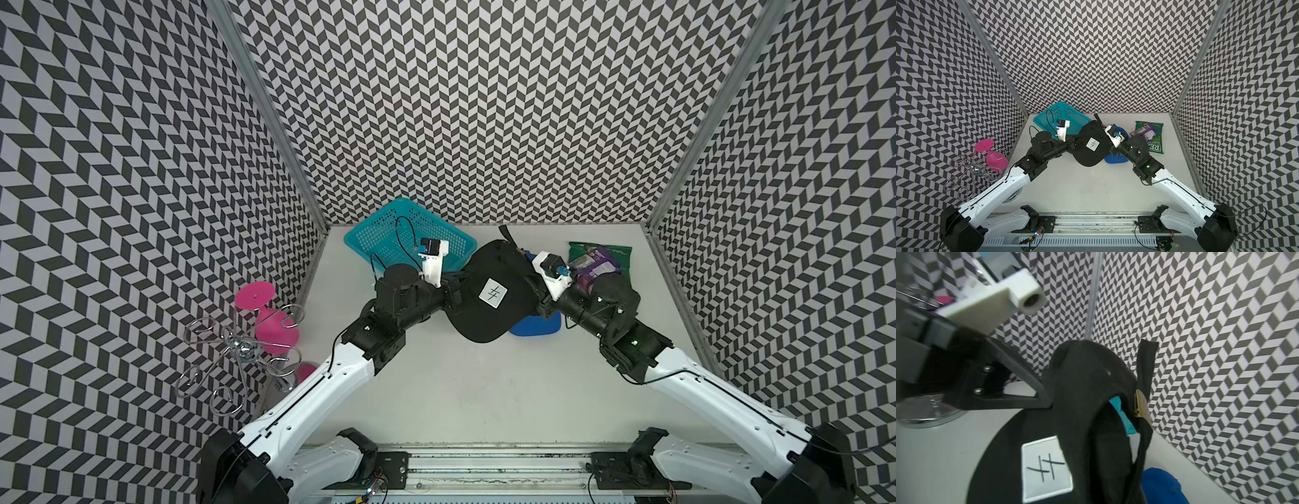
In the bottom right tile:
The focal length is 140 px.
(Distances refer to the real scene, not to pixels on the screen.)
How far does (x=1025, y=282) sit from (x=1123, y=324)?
1.692 feet

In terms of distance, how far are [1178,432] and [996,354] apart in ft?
1.88

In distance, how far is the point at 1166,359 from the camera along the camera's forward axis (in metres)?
0.50

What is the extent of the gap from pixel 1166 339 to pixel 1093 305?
0.42m

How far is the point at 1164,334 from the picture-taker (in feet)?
1.60

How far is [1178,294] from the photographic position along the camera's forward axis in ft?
1.42

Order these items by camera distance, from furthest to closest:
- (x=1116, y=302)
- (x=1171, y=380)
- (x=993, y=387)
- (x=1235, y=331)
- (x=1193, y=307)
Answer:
(x=1116, y=302) > (x=1171, y=380) > (x=1193, y=307) > (x=1235, y=331) > (x=993, y=387)

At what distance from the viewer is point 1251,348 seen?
34.6cm

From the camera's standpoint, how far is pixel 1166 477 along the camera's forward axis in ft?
1.11

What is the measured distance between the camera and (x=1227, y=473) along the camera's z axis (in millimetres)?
430

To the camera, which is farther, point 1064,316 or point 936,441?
point 1064,316

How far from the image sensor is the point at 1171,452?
53.2 centimetres

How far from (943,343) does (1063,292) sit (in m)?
0.61

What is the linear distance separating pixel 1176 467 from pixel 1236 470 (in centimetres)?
16.1

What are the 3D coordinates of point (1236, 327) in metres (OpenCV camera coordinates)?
(0.338, -0.129, 0.356)

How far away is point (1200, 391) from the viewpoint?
443 millimetres

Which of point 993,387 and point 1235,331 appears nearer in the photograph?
point 993,387

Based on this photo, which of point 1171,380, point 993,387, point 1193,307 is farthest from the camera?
point 1171,380

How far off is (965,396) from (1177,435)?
1.932 ft

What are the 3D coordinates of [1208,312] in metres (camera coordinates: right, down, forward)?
(0.293, -0.179, 0.390)

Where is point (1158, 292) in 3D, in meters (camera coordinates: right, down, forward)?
(0.188, -0.280, 0.476)

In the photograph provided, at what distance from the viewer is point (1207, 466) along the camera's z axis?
46.7 cm
